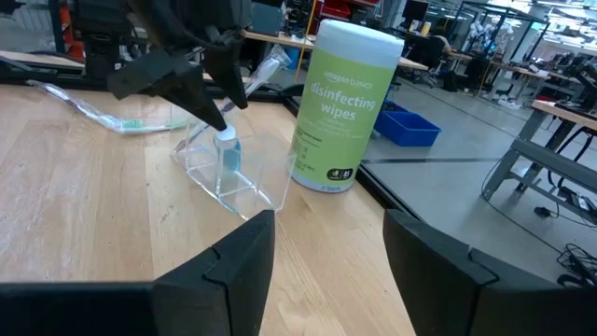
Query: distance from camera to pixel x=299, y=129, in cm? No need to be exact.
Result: 41
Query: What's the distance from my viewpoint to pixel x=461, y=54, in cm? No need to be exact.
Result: 519
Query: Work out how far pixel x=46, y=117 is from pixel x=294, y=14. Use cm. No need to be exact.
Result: 266
